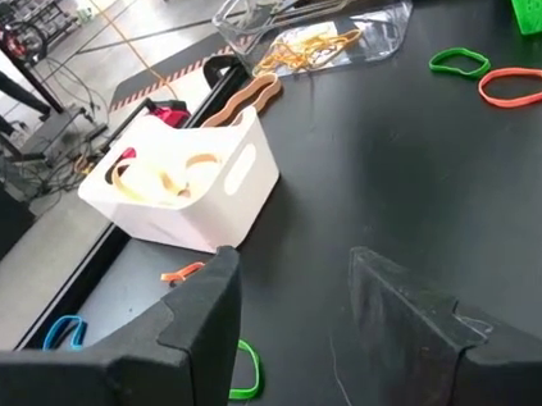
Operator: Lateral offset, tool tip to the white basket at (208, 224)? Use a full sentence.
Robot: Laterally, the white basket at (208, 224) lies away from the gripper tips by 5.7 centimeters to the left.
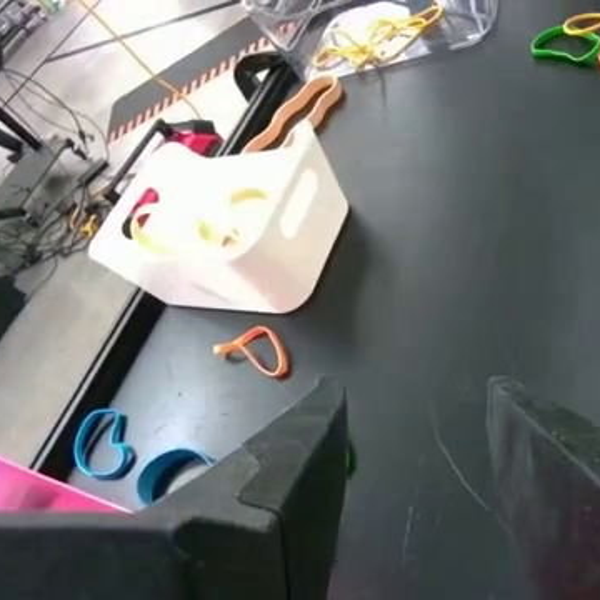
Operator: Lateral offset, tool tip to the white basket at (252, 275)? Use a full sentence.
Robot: Laterally, the white basket at (252, 275) lies away from the gripper tips by 9.4 centimeters to the left.
